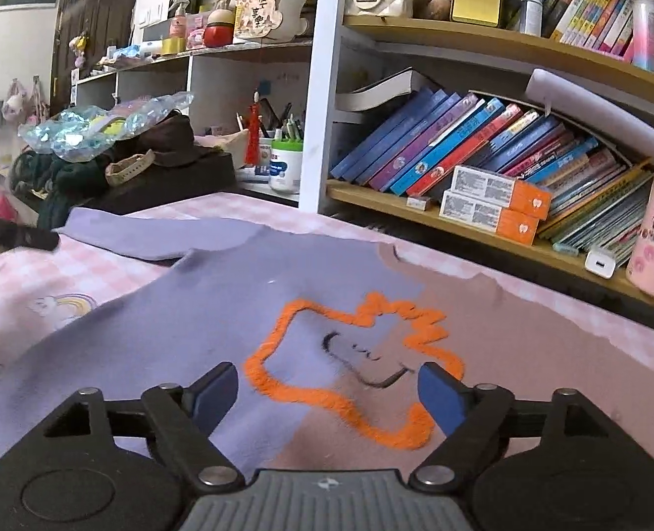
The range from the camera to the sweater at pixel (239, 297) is 31.0 centimetres.
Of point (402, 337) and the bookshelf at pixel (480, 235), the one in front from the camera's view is point (402, 337).
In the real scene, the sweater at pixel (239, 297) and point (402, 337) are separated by 14.0 centimetres, point to point.
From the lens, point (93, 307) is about 28.2 centimetres away.
